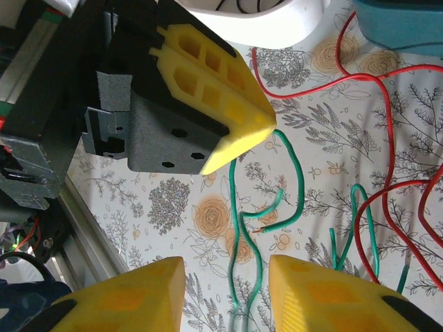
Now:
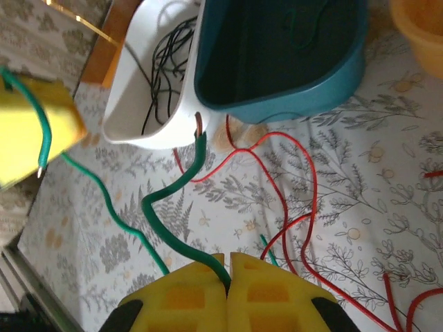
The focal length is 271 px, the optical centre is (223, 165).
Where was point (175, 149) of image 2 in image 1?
[254, 50]
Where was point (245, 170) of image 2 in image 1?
[348, 103]
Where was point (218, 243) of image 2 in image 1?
[285, 175]
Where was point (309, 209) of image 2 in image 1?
[425, 176]
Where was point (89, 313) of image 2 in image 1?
[100, 198]
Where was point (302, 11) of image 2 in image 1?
out of view
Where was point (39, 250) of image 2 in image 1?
hidden
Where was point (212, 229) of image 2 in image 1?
[281, 158]
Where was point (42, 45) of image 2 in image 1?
out of view
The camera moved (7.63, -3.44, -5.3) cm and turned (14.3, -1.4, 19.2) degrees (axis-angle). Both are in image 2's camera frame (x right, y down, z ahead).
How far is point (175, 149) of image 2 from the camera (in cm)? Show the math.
Same point in image 1: (254, 50)
Lens distortion: small
Without the rotation = (254, 50) rotated by (-14.3, 1.4, -19.2) degrees = (232, 118)
Shift in x = 232 - 175 = 57 px
Pixels from centre = 232 - 223 = 9 px
Depth = (focal length · move right - pixels from centre · move ahead) / shift = (271 · 7.63 - 9 · (-5.3)) / 57 = (2067.73 - (-47.7)) / 57 = 2115.43 / 57 = 37.1 cm
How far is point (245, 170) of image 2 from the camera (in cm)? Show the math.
Same point in image 1: (348, 103)
Lens distortion: small
Without the rotation = (348, 103) rotated by (-14.3, 1.4, -19.2) degrees = (335, 133)
Shift in x = 335 - 245 = 90 px
Pixels from centre = 335 - 223 = 112 px
Depth = (focal length · move right - pixels from centre · move ahead) / shift = (271 · 7.63 - 112 · (-5.3)) / 90 = (2067.73 - (-593.6)) / 90 = 2661.33 / 90 = 29.6 cm
